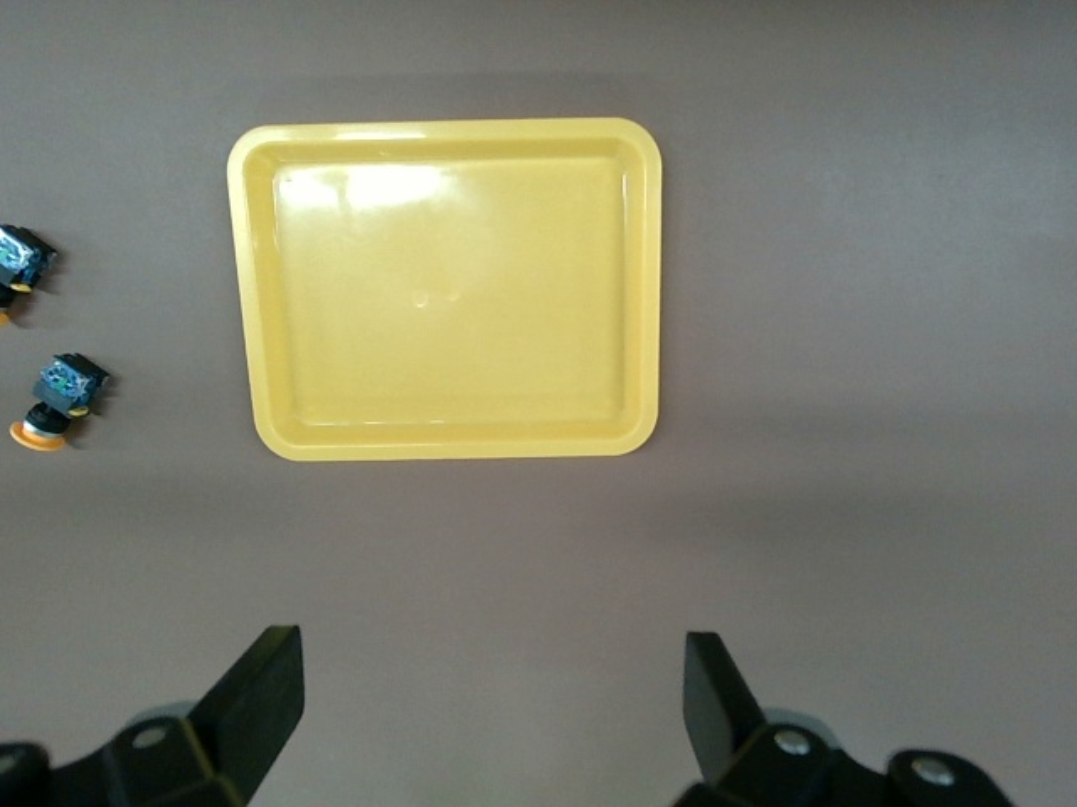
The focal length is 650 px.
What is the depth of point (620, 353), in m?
0.55
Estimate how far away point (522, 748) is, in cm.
63.0
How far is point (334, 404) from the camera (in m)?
0.56
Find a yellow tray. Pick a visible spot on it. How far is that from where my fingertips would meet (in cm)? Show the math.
Where the fingertips would meet: pixel (499, 643), depth ≈ 16.4 cm
Yellow tray: pixel (446, 286), depth ≈ 54.1 cm
Forward = object depth − fingertip depth = 54.1 − 16.4 = 37.7 cm
Right of the fingertips ≈ -6.9 cm
Down from the fingertips ≈ -15.9 cm
Total distance = √(forward² + right² + down²) = √(37.7² + (-6.9)² + (-15.9)²) = 41.5 cm
